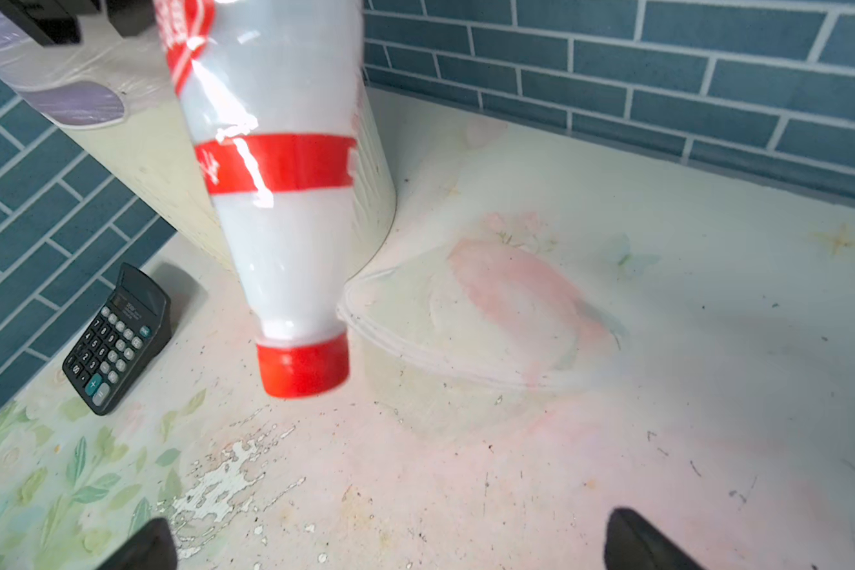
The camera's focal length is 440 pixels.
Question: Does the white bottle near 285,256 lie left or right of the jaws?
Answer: Left

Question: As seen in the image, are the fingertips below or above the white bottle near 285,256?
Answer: Below

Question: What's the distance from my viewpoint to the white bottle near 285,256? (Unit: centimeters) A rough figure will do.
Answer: 12 centimetres

